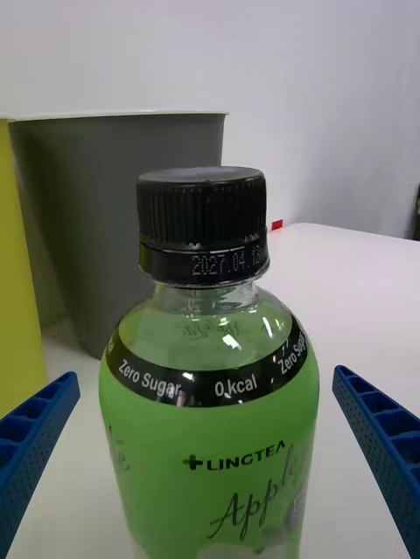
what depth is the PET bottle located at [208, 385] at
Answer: 7.4 cm, roughly.
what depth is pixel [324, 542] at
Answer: 19.3 cm, roughly.
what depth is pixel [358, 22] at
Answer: 77.9 cm, roughly.
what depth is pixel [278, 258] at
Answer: 61.0 cm, roughly.
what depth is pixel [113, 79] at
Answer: 41.2 cm, roughly.
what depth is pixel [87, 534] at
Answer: 20.1 cm, roughly.
